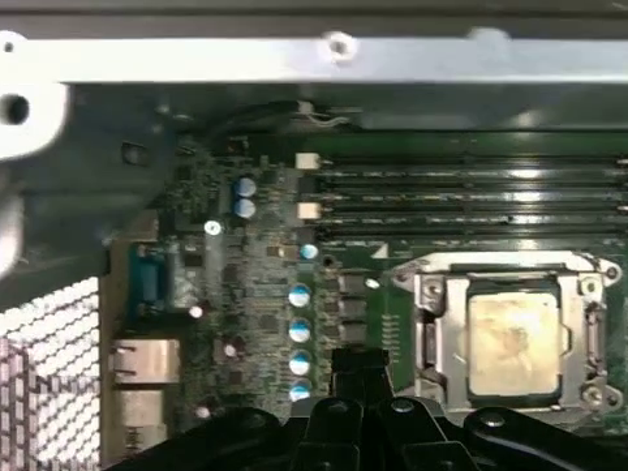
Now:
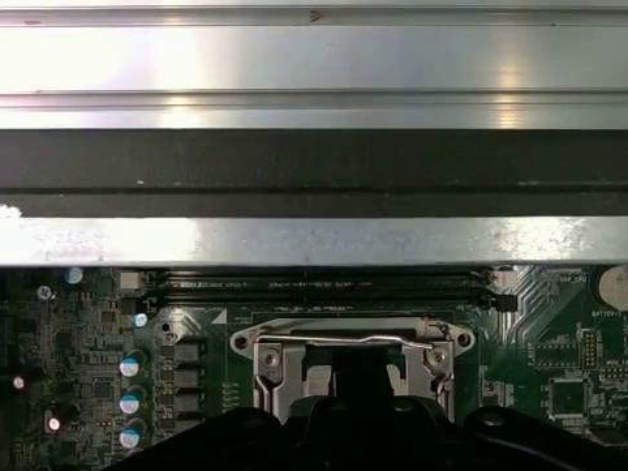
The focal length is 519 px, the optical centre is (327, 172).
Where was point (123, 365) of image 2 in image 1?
[292, 296]
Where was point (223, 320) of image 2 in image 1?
[383, 254]
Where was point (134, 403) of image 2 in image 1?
[304, 332]
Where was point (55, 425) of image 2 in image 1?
[230, 352]
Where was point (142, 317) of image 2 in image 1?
[311, 249]
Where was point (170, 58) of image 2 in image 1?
hidden
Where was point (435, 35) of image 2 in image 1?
out of view
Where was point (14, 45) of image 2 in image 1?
out of view
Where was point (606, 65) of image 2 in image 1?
out of view
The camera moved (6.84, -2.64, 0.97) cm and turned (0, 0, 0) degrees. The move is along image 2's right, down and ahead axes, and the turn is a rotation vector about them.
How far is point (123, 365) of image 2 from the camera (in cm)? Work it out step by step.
Same point in image 1: (292, 296)
Lens distortion: small
Corrected for the turn = (292, 296) rotated by (0, 0, 0) degrees = (292, 296)
Shift in x = 292 − 123 = 169 px
Pixels from centre = 292 − 327 = -35 px
Depth = (focal length × move right − pixels from centre × move ahead) / shift = (519 × 6.84 − (-35) × 0.97) / 169 = (3549.96 − (-33.95)) / 169 = 3583.91 / 169 = 21.2 cm
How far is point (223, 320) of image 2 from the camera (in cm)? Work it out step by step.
Same point in image 1: (383, 254)
Lens distortion: small
Corrected for the turn = (383, 254) rotated by (0, 0, 0) degrees = (383, 254)
Shift in x = 383 − 223 = 160 px
Pixels from centre = 383 − 327 = 56 px
Depth = (focal length × move right − pixels from centre × move ahead) / shift = (519 × 6.84 − 56 × 0.97) / 160 = (3549.96 − 54.32) / 160 = 3495.64 / 160 = 21.8 cm
